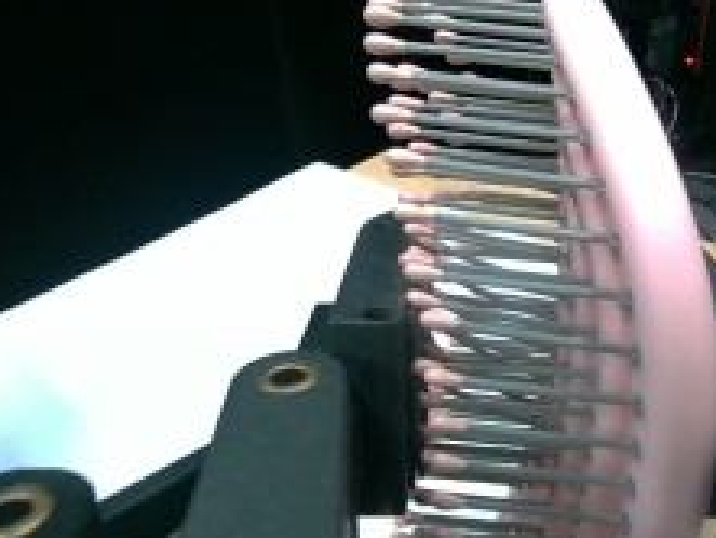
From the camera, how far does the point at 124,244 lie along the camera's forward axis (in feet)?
4.462

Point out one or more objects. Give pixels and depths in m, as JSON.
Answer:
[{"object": "hairbrush", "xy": [617, 332], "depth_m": 0.074}]

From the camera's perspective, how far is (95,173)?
1269mm

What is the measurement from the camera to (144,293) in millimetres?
505

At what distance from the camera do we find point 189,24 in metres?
1.297

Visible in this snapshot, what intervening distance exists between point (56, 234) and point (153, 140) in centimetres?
22.9

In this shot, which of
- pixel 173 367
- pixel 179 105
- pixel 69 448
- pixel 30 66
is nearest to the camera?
pixel 69 448

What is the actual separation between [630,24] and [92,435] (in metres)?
1.730

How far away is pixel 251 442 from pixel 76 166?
127.3 centimetres

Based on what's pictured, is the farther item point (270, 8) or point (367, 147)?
point (367, 147)

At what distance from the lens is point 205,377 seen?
0.423m

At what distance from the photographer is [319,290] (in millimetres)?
484

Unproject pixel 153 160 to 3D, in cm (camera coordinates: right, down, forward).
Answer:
(-36.3, -19.8, 133.8)

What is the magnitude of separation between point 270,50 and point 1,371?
1098 millimetres

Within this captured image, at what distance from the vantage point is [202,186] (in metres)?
1.434

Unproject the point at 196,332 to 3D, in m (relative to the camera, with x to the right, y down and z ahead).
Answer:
(-0.099, 0.039, 0.462)

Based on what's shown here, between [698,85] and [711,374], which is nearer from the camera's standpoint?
[711,374]

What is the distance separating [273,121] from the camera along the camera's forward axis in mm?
1500
